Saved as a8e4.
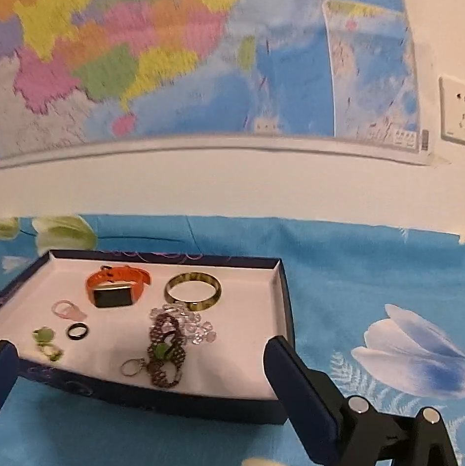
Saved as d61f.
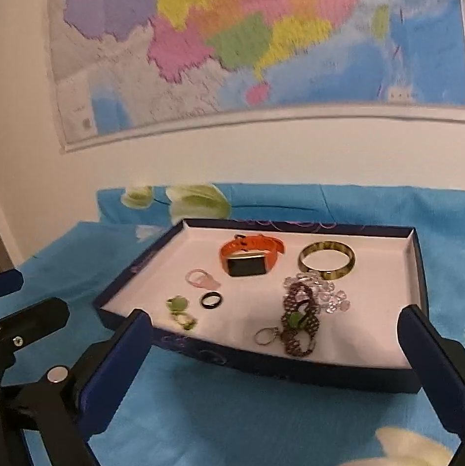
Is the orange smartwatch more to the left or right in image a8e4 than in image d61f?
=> left
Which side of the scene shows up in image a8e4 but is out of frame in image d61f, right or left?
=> right
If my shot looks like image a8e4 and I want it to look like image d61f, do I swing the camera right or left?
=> left
